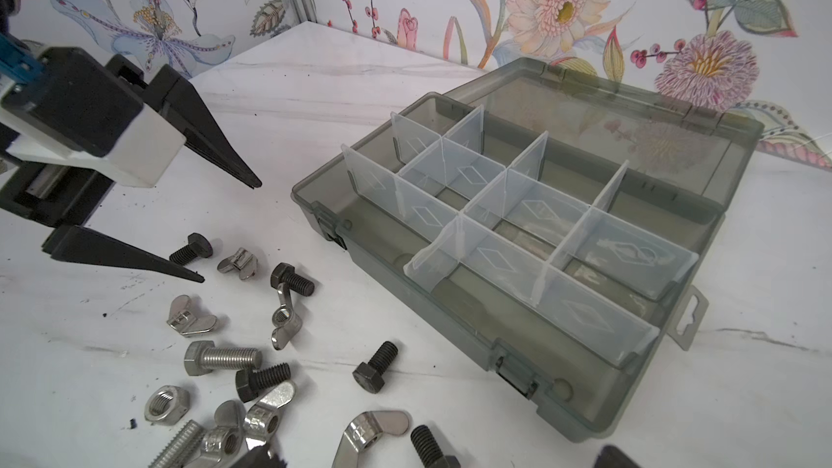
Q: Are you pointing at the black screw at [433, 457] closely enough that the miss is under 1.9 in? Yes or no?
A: No.
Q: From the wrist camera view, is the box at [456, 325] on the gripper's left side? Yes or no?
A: No.
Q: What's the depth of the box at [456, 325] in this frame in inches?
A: About 8.4 in.
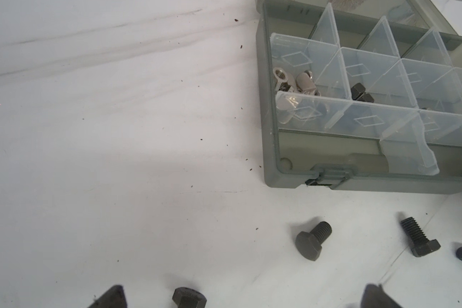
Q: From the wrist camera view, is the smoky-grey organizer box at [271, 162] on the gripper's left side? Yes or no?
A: No.
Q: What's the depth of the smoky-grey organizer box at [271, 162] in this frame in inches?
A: About 8.0 in.
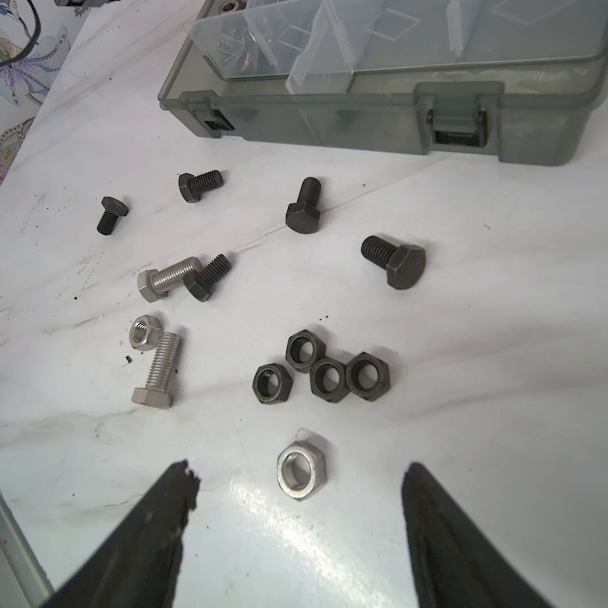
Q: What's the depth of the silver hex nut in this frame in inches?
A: About 7.3 in.
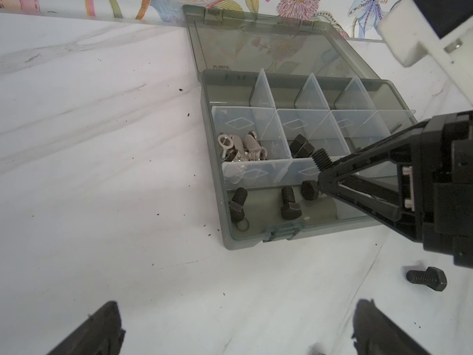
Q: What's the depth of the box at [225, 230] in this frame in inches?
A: About 8.4 in.
